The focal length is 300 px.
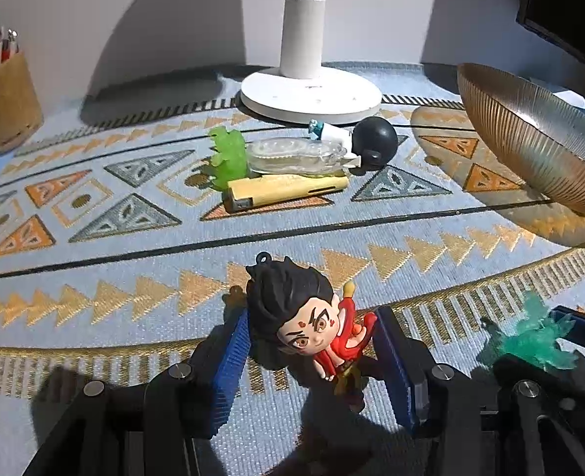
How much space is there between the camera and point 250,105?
277mm

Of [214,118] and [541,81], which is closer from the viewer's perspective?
[214,118]

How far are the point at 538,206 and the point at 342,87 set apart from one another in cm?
23.8

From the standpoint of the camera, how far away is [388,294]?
15.0 centimetres

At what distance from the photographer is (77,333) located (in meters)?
0.12

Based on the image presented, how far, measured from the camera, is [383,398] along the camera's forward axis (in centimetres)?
11.4

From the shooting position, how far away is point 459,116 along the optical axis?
1.053ft

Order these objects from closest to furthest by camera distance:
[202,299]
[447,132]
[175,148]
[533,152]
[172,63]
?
[202,299], [533,152], [175,148], [447,132], [172,63]

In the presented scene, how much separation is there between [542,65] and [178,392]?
0.74m

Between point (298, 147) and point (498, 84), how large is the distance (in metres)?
0.32

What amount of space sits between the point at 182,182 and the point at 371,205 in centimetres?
13.4

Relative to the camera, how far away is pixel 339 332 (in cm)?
10.5

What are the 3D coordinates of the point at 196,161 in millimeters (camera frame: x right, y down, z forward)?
(-77, -60, 226)

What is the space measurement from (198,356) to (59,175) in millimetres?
249

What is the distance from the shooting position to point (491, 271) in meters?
0.16

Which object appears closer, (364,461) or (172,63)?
(364,461)

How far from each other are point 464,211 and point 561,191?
0.10m

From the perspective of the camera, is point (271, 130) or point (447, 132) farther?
point (447, 132)

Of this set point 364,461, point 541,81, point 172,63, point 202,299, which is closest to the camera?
point 364,461

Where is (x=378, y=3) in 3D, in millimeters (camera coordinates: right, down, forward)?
(113, -323, 312)

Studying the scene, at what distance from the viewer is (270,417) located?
108 millimetres

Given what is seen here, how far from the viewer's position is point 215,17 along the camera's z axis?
30.2 cm

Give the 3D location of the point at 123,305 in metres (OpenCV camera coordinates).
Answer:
(-0.090, 0.035, 0.140)
